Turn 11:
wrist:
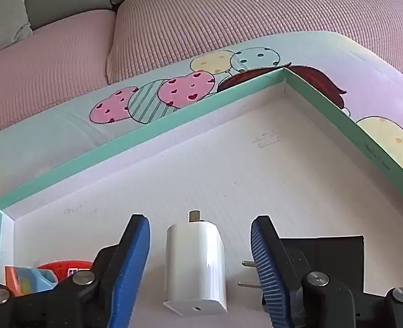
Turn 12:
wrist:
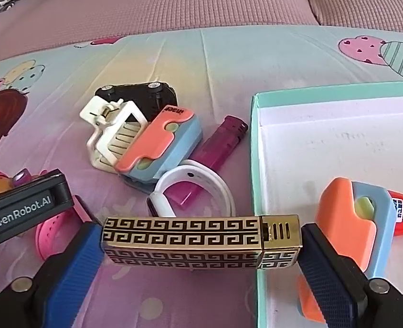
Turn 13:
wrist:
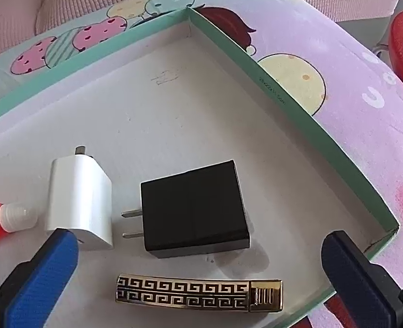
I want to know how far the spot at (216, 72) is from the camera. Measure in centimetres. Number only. 22.1
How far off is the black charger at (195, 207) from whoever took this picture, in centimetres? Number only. 14.0
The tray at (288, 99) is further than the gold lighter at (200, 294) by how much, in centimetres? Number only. 4.4
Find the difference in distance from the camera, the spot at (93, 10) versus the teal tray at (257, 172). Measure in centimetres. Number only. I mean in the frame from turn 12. 31.5
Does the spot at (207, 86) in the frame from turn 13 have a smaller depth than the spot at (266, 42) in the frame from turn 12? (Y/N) Y
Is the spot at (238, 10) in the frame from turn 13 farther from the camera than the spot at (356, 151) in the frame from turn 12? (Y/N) Y
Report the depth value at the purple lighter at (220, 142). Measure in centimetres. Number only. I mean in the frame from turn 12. 20.7
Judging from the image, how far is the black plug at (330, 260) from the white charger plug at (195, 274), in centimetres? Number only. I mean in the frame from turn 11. 6.7
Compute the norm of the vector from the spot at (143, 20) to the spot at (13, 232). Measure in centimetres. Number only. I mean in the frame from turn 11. 44.2
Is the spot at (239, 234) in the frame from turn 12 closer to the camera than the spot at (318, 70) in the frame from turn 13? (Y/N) Y
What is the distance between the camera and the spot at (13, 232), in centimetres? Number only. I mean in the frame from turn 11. 22.2
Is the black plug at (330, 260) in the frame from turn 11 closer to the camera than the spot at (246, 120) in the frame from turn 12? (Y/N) Y
